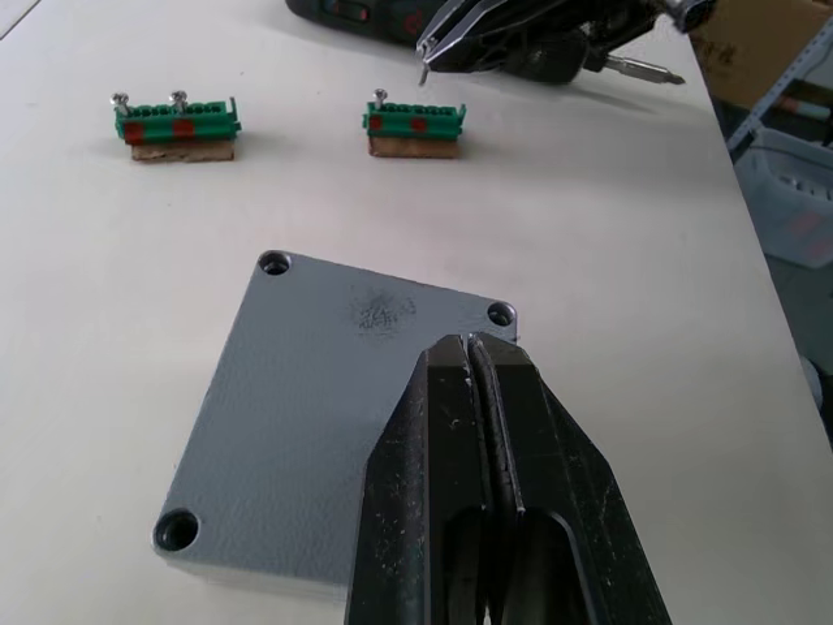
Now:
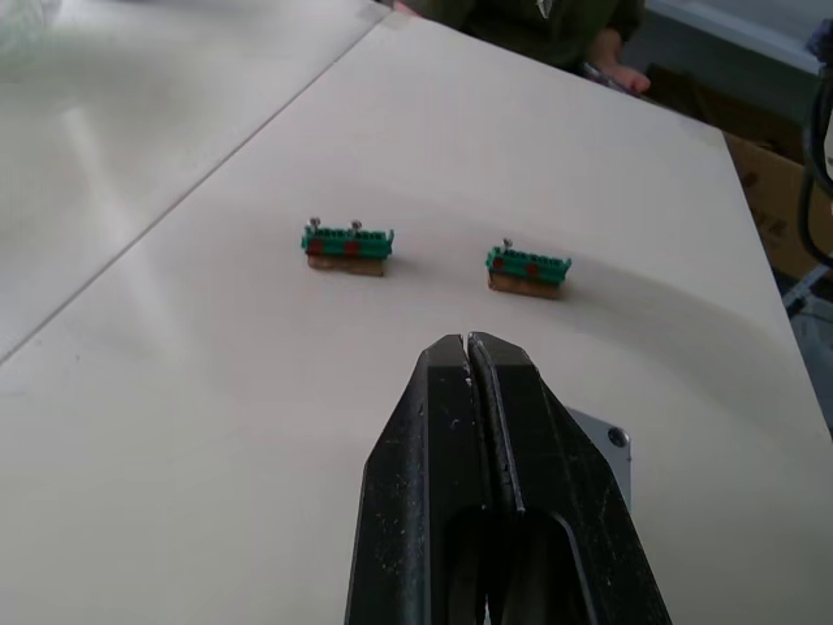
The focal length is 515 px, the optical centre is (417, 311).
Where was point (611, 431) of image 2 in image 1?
[492, 308]
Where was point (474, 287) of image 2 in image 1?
[351, 157]
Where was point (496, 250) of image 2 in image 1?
[371, 107]
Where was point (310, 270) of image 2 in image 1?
[135, 165]
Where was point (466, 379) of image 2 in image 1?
on the gripper
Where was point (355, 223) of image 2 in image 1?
[178, 93]
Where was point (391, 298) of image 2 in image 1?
[244, 186]
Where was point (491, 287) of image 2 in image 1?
[372, 154]
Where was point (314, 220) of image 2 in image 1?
[119, 97]
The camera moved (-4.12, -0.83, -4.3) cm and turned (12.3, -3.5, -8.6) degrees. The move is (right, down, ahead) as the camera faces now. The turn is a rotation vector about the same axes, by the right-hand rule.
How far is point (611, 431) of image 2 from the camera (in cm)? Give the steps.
Match in image 1: (492, 308)
Lens distortion: small
With the camera's turn undone = (492, 308) rotated by (-12.3, 3.5, 8.6) degrees = (518, 435)
Disparity in x = 518 - 611 = -93 px
Pixels from centre = 518 - 417 = 101 px
Depth = (focal length * move right - pixels from centre * move ahead) / disparity = (515 * (-4.12) - 101 * (-4.3)) / (-93) = (-2121.8 - (-434.3)) / (-93) = -1687.5 / (-93) = 18.1 cm
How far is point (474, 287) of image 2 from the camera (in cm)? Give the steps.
Match in image 1: (351, 157)
Lens distortion: small
With the camera's turn undone = (351, 157) rotated by (-12.3, 3.5, 8.6) degrees = (399, 267)
Disparity in x = 399 - 474 = -75 px
Pixels from centre = 399 - 417 = -18 px
Depth = (focal length * move right - pixels from centre * move ahead) / disparity = (515 * (-4.12) - (-18) * (-4.3)) / (-75) = (-2121.8 - 77.4) / (-75) = -2199.2 / (-75) = 29.3 cm
